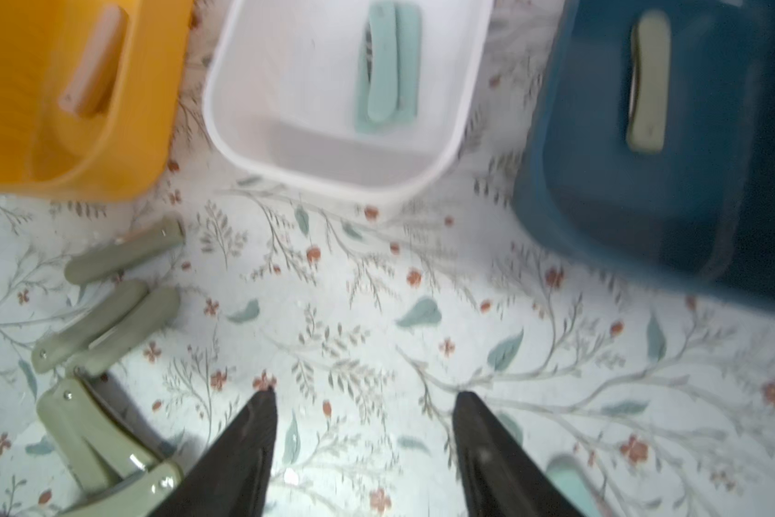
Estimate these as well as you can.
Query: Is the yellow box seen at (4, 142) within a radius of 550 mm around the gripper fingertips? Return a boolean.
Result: True
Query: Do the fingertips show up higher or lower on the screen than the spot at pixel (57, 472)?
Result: Higher
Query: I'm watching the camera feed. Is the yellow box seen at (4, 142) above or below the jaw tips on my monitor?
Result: Above
